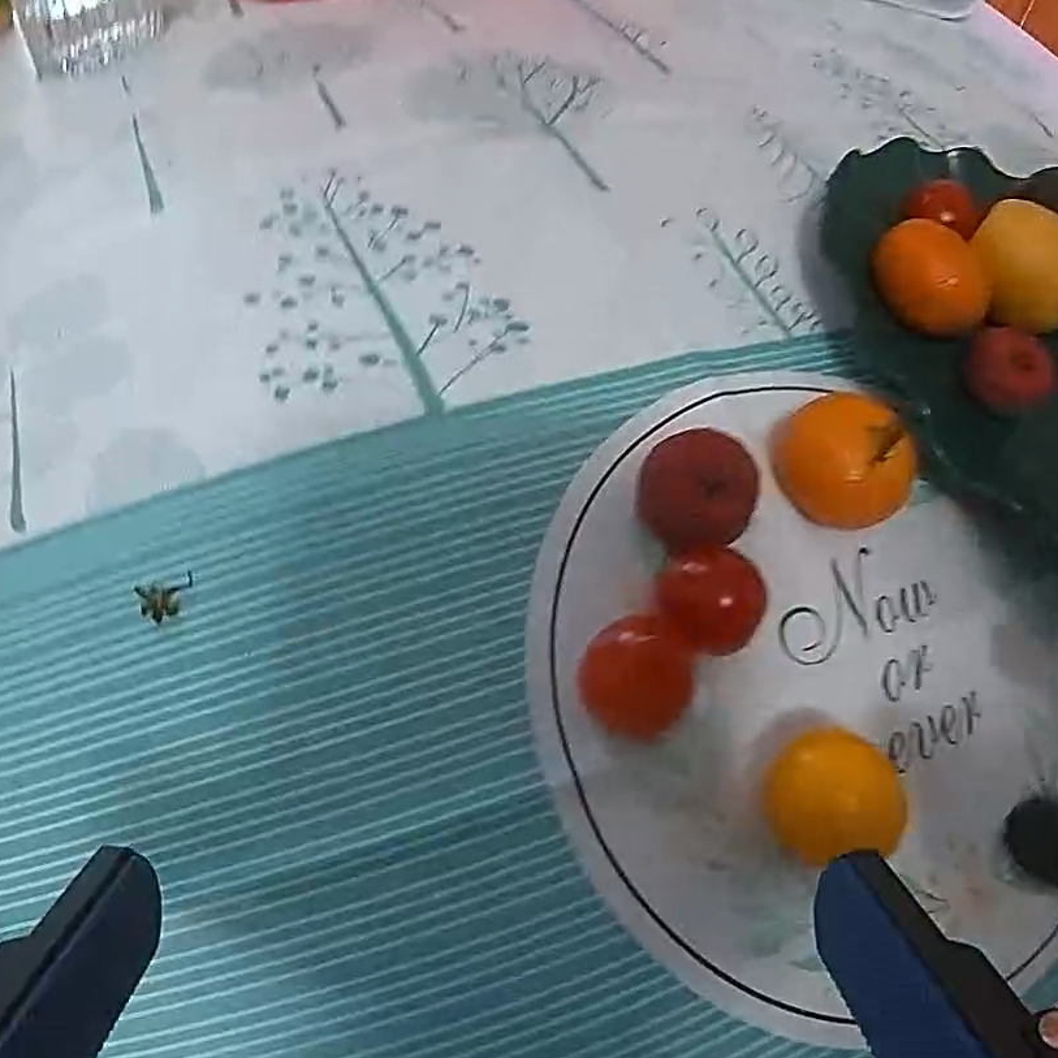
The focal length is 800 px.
(1) After a quarter turn to the left, which edge would the yellow round fruit at [1036, 263] be closer to, the top or bottom?
Solution: top
(2) Suppose the photo fades out column by column, beginning on the right. Is the small orange at [841, 452] gone before the middle of the picture?
Solution: yes
(3) Suppose the small orange at [841, 452] got nudged directly toward the yellow round fruit at [1036, 263]. Would it move to the left or right in the image?
Solution: right
(4) If y increases upward from the bottom of the image, is the y of the yellow round fruit at [1036, 263] minus the y of the red tomato at [711, 592] negative or positive?
Solution: positive
(5) Does a band rising from the image's bottom edge touch the small orange at [841, 452] before it touches the yellow round fruit at [1036, 263]?
Solution: yes
